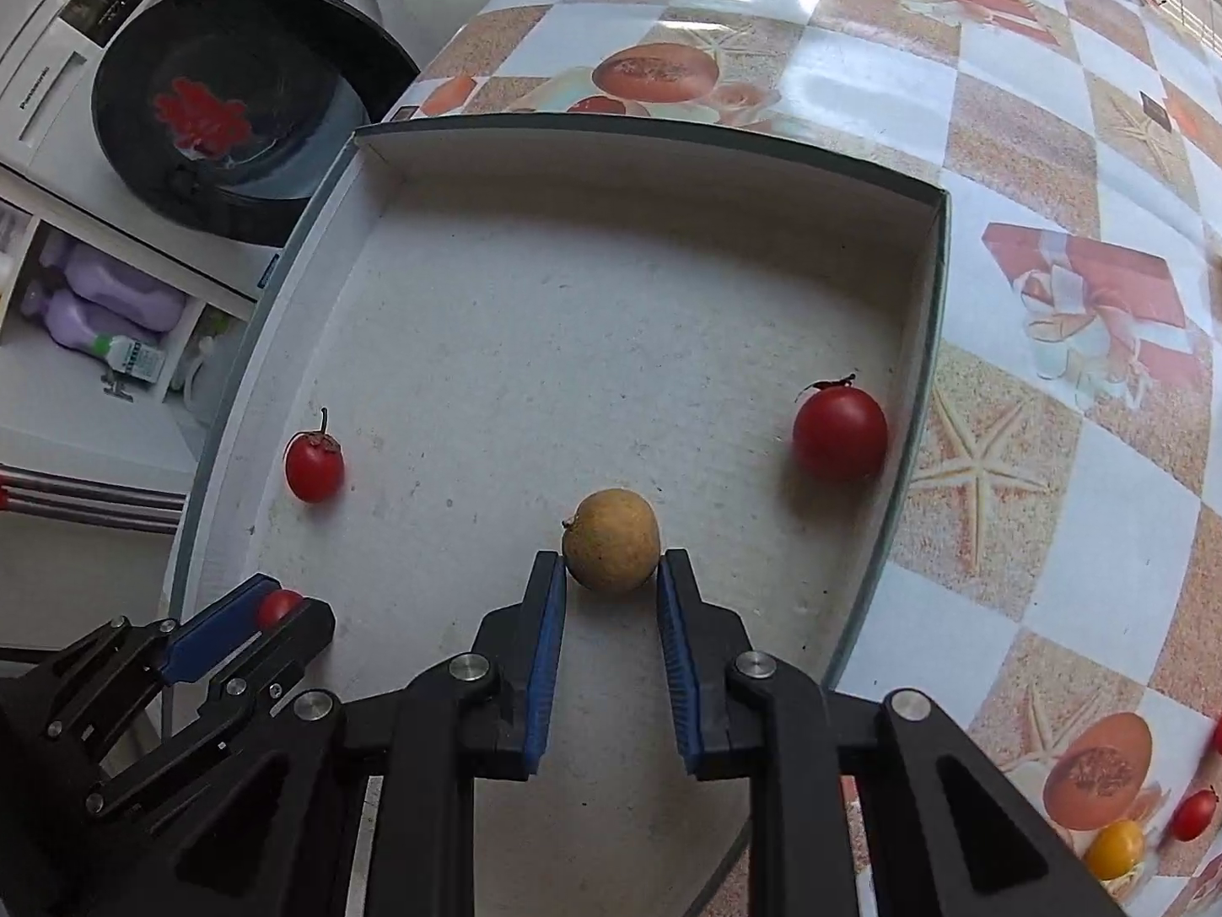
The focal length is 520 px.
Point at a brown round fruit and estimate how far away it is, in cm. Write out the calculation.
Location: (611, 539)
Edges: (611, 488), (611, 595)
Size in the image = 595 - 488 = 107 px
Real size ≈ 2.4 cm
Depth = focal length · real size / size in the image = 520 · 2.4 / 107 = 11.7 cm
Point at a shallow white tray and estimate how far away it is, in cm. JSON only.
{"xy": [621, 158], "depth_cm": 13.9}
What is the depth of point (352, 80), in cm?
37.8
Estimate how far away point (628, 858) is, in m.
0.114
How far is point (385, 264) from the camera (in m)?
0.185
